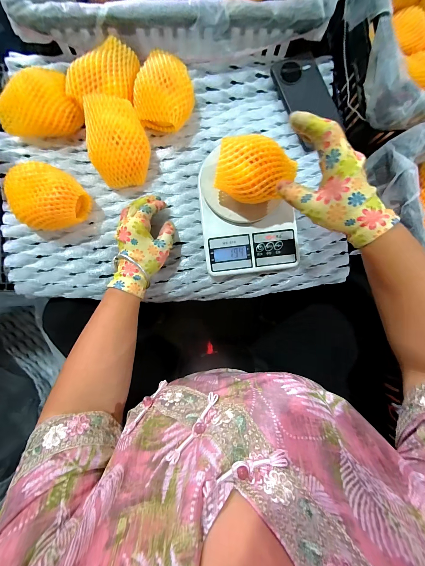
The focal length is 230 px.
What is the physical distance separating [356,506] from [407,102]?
519mm

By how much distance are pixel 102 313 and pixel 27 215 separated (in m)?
0.19

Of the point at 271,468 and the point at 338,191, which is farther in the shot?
the point at 338,191

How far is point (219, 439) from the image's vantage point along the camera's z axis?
7.94 inches

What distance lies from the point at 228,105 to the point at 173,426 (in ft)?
1.62

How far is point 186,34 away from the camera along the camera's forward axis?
0.38 metres

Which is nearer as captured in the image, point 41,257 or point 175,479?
point 175,479

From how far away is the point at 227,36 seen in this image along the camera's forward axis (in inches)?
15.03

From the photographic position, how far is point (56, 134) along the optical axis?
0.37 m

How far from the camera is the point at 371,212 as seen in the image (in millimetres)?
248

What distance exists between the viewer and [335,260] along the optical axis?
1.264ft

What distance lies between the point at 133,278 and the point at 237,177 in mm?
203

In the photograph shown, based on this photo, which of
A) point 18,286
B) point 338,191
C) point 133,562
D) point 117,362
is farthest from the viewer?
point 18,286

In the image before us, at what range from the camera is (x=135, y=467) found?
0.20 m

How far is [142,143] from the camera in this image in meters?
0.35

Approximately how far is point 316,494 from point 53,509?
0.21 meters

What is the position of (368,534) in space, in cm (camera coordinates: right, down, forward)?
(10.8, 17.5, 15.7)

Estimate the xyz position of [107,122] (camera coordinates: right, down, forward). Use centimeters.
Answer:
(-15.2, -23.3, 32.9)

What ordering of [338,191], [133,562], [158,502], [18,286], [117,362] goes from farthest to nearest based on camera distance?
1. [18,286]
2. [117,362]
3. [338,191]
4. [158,502]
5. [133,562]

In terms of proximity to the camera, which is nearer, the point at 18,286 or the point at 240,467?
the point at 240,467

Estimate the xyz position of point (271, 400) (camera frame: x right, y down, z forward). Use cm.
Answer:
(6.6, 13.2, 25.6)

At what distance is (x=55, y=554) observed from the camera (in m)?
0.16

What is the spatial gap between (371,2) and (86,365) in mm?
697
